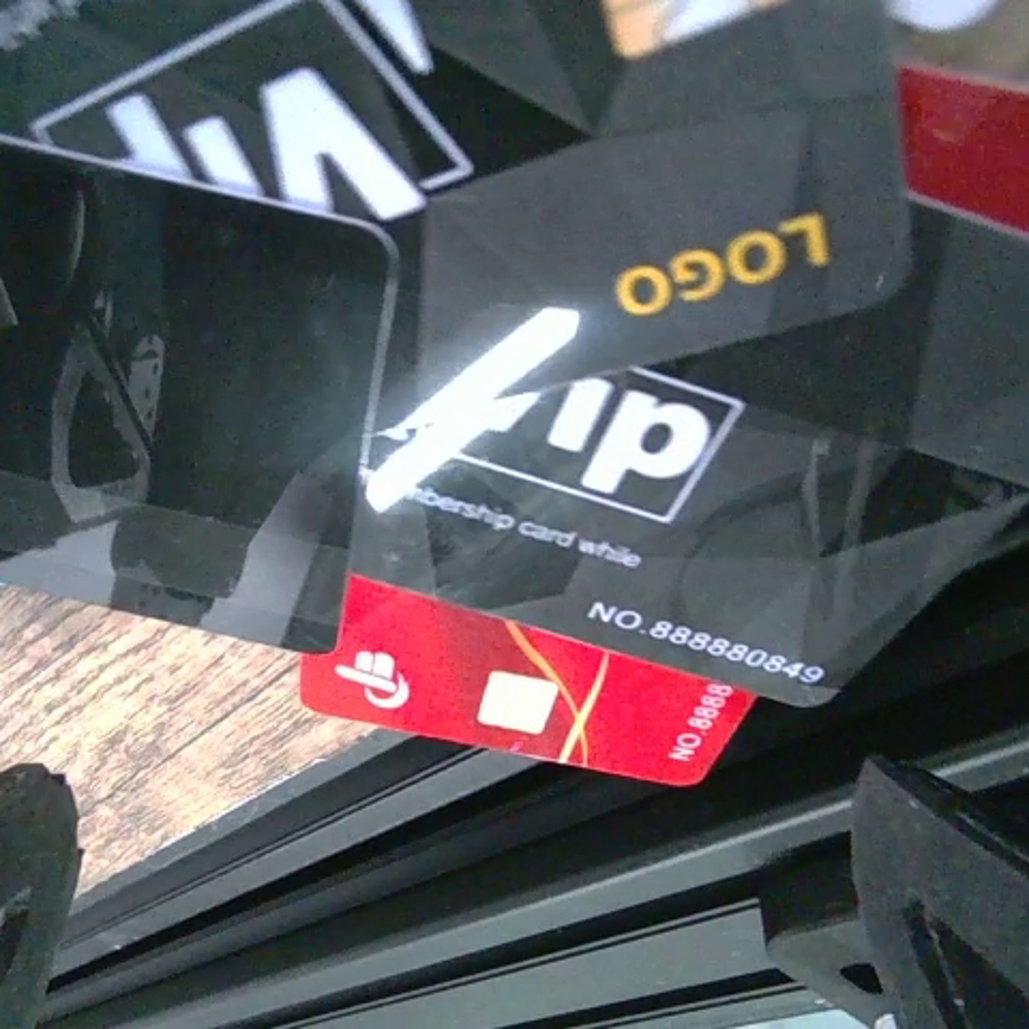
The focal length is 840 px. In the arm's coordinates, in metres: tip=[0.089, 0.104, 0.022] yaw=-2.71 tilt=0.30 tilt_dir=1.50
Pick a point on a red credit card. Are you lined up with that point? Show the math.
Red credit card: at (423, 665)
Spot straight below the gripper: (480, 715)
Offset right in the picture ≈ -0.007 m
Offset up in the picture ≈ 0.008 m
Picture right, in the arm's axes = (cos(yaw), sin(yaw)) = (cos(-2.71), sin(-2.71)) = (-0.908, -0.418)
Picture up, in the arm's axes = (-sin(yaw), cos(yaw)) = (0.418, -0.908)
Move = offset right × picture right + offset up × picture up = -0.007 × (-0.908, -0.418) + 0.008 × (0.418, -0.908) = (0.010, -0.004) m
Target = tip + move = (0.089, 0.104) + (0.010, -0.004) = (0.099, 0.100) m
Length of the move = √(0.010² + (-0.004)²) = 0.011 m
Lined up (within 0.02 m)? 0.011 < 0.02, so yes
